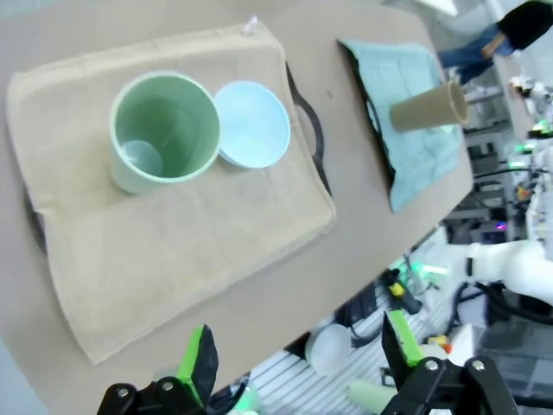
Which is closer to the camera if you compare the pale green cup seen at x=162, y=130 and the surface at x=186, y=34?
pale green cup seen at x=162, y=130
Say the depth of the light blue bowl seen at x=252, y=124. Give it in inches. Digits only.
15.1
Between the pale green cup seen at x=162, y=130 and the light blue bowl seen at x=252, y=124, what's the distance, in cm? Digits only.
12.5
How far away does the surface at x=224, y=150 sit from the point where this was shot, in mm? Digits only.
350
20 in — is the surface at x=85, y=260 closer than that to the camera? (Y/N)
Y
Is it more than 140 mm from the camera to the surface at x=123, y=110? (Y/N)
Y
